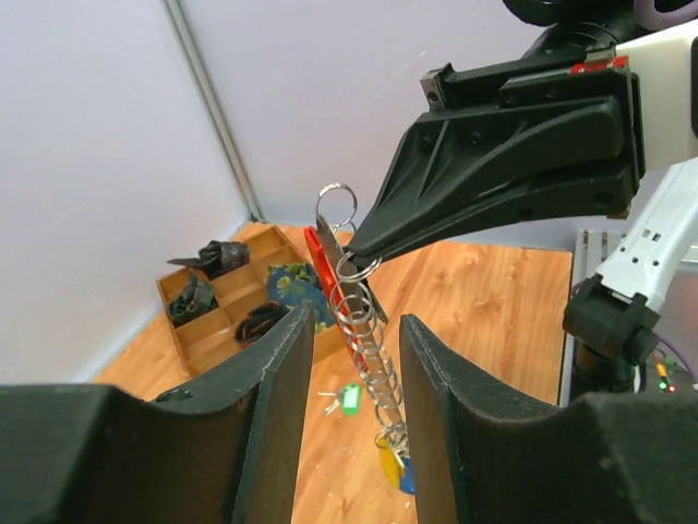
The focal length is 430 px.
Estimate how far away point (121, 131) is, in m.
0.74
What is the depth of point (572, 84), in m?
0.17
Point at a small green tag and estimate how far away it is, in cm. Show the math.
Position in the image: (352, 392)
Endpoints: (351, 384), (351, 415)
Size in pixels = 415 - 384 = 31 px
True size ≈ 4.2 cm
Depth = focal length * true size / size in pixels = 430 * 4.2 / 31 = 58.3 cm
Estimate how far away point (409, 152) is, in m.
0.22
